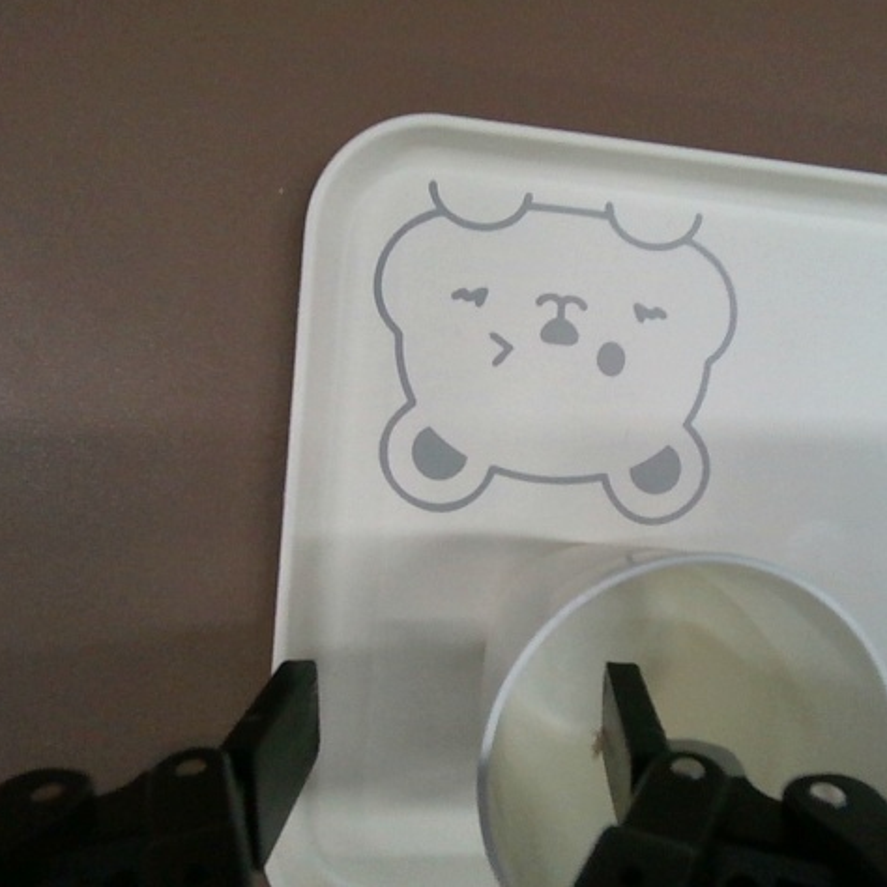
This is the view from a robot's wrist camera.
Input: Required end-effector translation to the tray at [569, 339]? Use a full sentence.
Output: Move 29 mm to the right, 88 mm up and 49 mm forward.
Input: left or right of the gripper, the white cup? Tell me briefly.
Output: My answer: right.
Input: What vertical offset, in the gripper frame, lies between the white cup and the gripper's approach axis? Tell me briefly.
Output: Nudge it 5 mm up.
